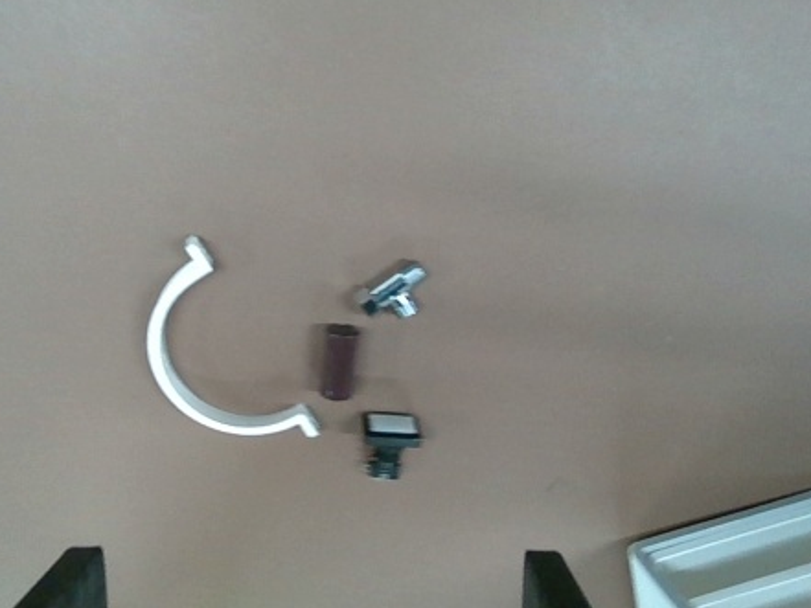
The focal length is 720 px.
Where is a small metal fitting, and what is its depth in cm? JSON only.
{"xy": [392, 294], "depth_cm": 59.3}
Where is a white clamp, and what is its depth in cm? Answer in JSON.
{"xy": [245, 425], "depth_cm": 62.3}
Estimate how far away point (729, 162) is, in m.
0.60
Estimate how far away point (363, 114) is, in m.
0.56
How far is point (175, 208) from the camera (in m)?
0.57
